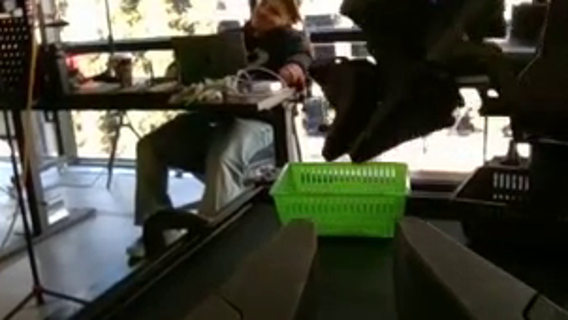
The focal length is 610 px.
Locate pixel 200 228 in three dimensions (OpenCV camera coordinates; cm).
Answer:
(-9.4, 7.6, 68.2)

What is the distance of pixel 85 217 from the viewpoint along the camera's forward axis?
3204mm

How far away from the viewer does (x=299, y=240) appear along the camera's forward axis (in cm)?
9.6

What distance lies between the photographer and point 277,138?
2.345m

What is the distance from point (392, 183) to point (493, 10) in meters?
0.268

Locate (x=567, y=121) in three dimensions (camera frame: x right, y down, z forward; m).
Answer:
(0.313, -0.043, 0.671)

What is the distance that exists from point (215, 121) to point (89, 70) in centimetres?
68.1

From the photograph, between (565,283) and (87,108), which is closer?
(565,283)

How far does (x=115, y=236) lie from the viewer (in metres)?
2.972

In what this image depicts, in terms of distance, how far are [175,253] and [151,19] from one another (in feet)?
10.215

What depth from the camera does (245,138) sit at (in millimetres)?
2409

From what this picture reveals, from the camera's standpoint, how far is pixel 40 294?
2.409 metres

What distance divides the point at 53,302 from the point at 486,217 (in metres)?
2.145

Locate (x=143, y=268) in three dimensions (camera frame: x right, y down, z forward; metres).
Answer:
(-0.137, 0.105, 0.594)

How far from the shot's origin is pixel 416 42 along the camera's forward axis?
0.481 meters

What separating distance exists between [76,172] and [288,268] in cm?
394.4

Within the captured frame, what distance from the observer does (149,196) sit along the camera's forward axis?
8.945 feet

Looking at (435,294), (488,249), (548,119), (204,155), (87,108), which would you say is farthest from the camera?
(204,155)

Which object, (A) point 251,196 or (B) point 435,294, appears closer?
(B) point 435,294

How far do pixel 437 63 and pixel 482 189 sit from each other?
261 mm

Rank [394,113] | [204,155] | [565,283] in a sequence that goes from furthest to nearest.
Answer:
[204,155], [565,283], [394,113]

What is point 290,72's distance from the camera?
2.374 metres

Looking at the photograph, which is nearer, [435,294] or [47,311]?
[435,294]
